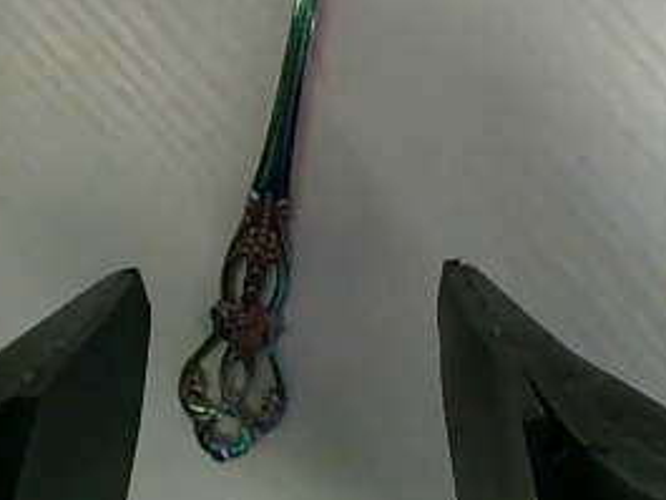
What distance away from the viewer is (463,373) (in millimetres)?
126

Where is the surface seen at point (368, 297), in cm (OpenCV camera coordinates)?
(0.6, 0.8, 18.4)

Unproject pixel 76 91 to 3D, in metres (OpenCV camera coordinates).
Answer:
(-0.046, -0.028, 0.176)

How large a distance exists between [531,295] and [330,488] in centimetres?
5.4

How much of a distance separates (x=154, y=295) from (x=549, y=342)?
0.094m

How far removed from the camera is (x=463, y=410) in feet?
0.415

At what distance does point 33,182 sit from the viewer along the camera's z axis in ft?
0.596

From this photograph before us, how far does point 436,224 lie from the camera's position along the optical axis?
0.587ft

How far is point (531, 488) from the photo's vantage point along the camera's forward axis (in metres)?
0.084

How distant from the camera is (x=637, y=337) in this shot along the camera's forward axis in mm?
182

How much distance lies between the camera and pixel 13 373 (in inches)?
4.01

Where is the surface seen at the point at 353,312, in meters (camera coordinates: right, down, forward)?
(0.004, 0.011, 0.185)

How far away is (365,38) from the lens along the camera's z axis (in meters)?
0.170

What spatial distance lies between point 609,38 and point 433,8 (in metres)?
0.031

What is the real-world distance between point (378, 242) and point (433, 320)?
18mm

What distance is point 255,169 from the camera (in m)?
0.178

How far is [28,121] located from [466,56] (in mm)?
79

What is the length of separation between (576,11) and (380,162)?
4.3 centimetres
